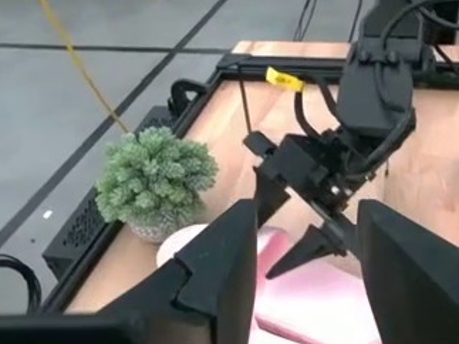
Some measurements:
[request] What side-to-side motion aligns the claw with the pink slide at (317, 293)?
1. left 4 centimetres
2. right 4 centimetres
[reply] 2
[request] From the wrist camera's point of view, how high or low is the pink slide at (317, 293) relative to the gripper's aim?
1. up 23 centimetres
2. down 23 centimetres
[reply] 2
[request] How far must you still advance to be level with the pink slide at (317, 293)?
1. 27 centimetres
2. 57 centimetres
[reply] 1
